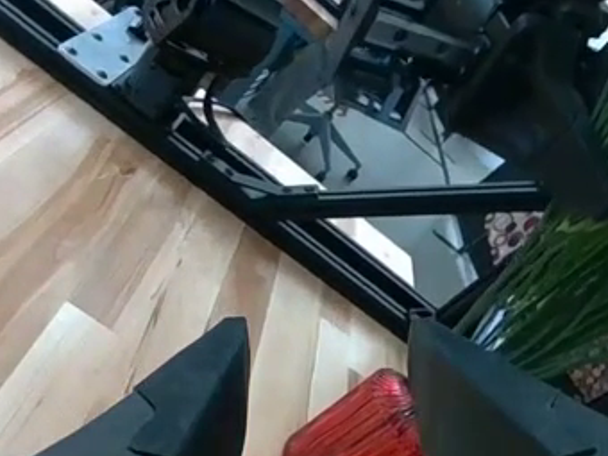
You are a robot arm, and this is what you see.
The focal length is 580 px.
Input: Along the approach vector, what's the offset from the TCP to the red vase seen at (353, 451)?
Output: 18.1 cm
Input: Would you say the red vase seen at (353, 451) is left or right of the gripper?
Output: right
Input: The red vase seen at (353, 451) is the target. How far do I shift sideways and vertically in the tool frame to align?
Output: right: 3.0 cm, down: 17.2 cm
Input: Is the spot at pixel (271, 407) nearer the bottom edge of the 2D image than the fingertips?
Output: yes
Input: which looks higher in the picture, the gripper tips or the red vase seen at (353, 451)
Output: the gripper tips
